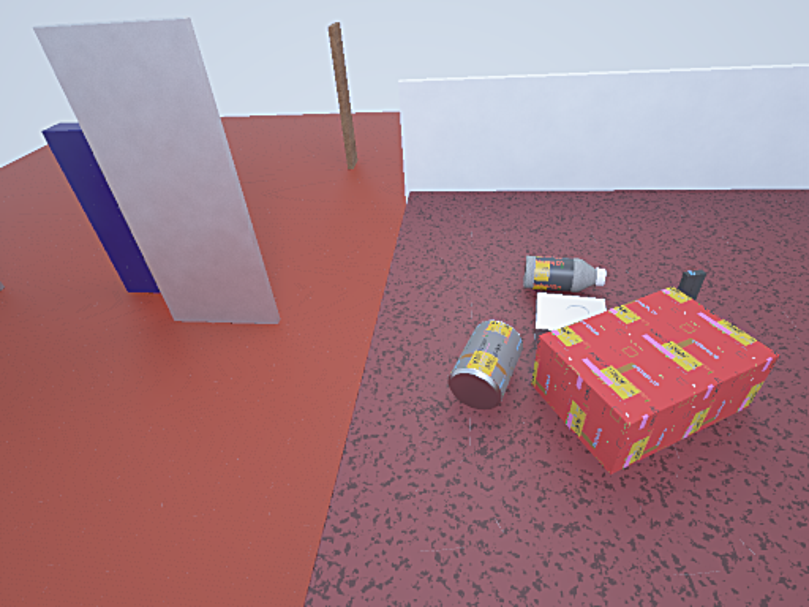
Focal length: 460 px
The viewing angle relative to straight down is 52 degrees.
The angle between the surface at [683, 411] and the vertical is 0 degrees.
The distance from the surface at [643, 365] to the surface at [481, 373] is 19 cm.
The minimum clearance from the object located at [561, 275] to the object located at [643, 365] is 11 cm.
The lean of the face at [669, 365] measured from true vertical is 90 degrees.
